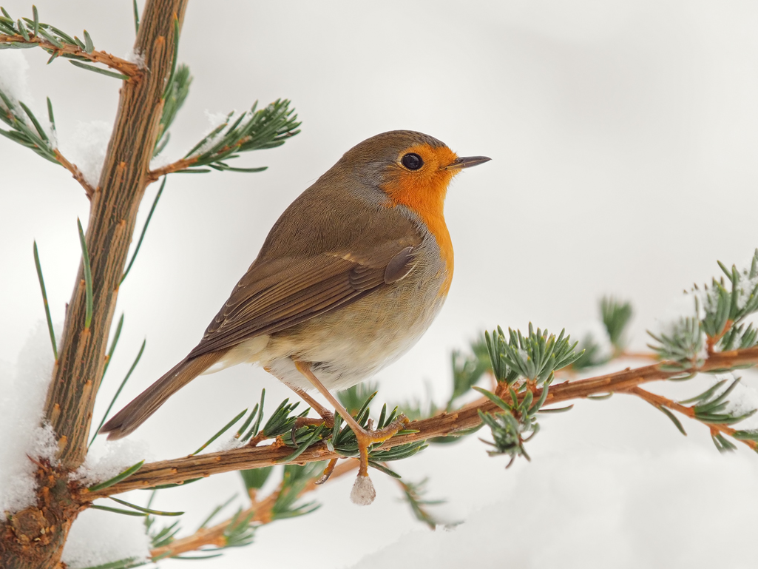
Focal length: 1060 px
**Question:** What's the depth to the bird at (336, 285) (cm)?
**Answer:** Approx. 29.7 centimeters

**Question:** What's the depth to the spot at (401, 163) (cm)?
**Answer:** Approx. 34.5 centimeters

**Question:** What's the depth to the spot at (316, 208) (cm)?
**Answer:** Approx. 31.9 centimeters

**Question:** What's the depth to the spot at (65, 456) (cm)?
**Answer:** Approx. 22.5 centimeters

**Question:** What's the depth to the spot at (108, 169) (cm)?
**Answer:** Approx. 22.9 centimeters

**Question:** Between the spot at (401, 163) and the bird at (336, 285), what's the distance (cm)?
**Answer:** Approx. 6.4 centimeters

